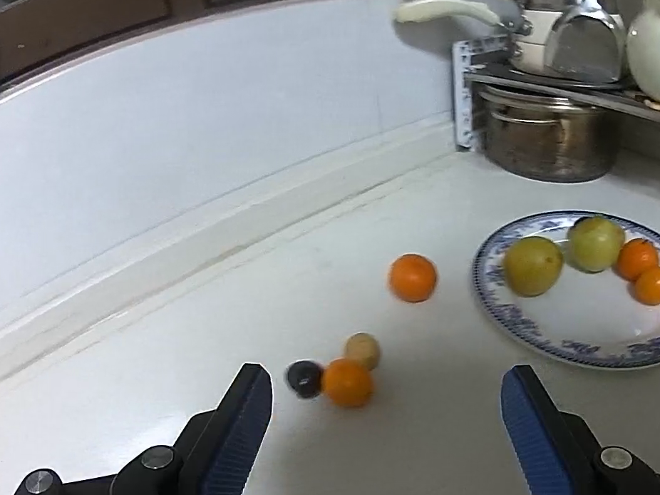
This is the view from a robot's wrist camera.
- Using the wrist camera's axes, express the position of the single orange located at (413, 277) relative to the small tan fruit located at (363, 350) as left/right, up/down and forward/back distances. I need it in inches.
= right: 1.5, up: 1.9, forward: 2.1
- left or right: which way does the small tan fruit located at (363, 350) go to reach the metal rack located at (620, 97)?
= right
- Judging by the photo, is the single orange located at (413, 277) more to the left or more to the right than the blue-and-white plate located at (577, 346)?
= left
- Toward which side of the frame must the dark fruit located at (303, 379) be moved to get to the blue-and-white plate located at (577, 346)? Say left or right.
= right
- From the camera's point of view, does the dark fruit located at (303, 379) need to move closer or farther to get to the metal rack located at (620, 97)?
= farther
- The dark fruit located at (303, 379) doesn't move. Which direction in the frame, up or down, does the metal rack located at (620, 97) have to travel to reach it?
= down
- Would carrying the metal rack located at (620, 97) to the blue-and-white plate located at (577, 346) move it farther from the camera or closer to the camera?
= closer
